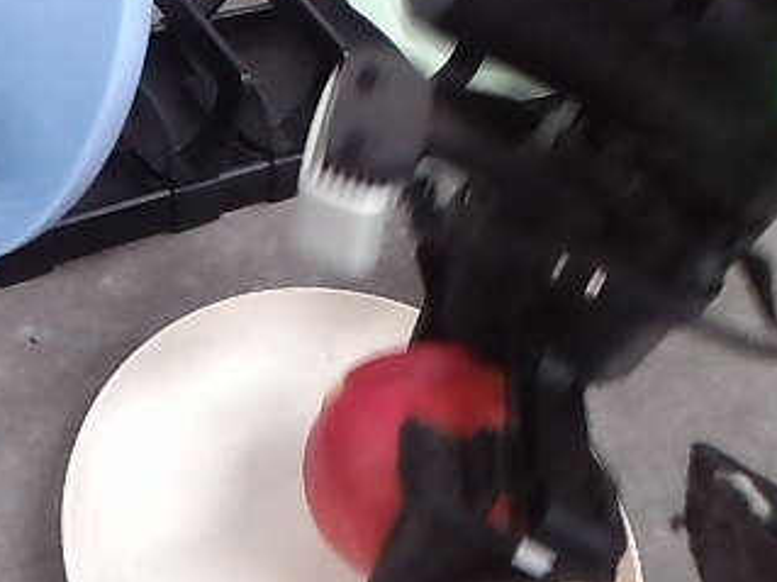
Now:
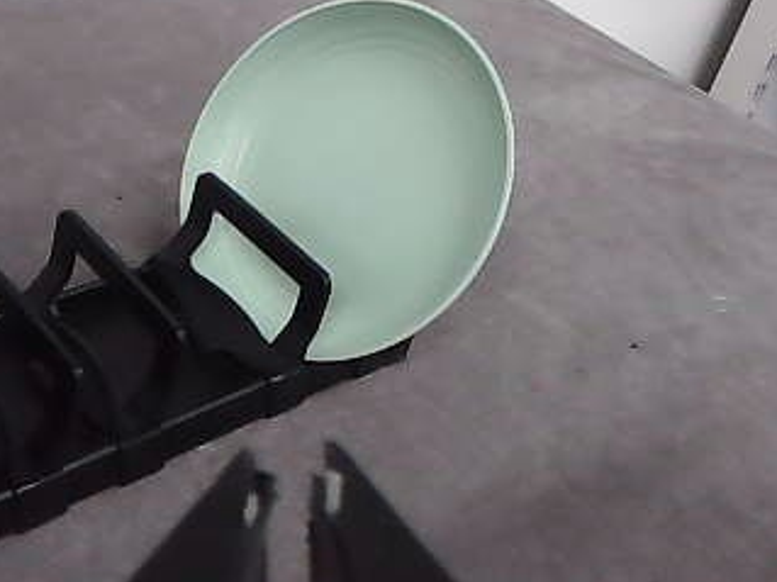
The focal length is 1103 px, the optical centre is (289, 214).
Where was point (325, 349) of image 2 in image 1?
[481, 92]
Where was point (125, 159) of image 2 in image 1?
out of view
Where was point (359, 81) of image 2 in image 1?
out of view
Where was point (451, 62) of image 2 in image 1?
out of view
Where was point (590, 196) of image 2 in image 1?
out of view
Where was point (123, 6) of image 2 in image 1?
out of view
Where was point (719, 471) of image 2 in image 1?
out of view
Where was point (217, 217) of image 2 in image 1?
out of view
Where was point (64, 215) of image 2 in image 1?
out of view
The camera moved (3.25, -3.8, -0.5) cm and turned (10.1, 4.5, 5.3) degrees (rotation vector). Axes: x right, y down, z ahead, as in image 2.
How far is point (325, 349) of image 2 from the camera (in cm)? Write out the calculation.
In image 1: (481, 92)
Lens distortion: small
Without the rotation = (481, 92) rotated by (-10.1, -4.5, -5.3) degrees = (389, 274)
Shift in y = 274 − 349 = -75 px
Pixels from centre = 274 − 214 = 60 px
Depth = (focal length × move down − pixels from centre × move ahead) / shift = (1103 × (-3.8) − 60 × (-0.5)) / (-75) = (-4191.4 − (-30)) / (-75) = -4161.4 / (-75) = 55.5 cm
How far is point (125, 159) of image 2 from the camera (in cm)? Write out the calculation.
In image 1: out of view, so can't triangulate
Depth by eye ≈ 73.4 cm
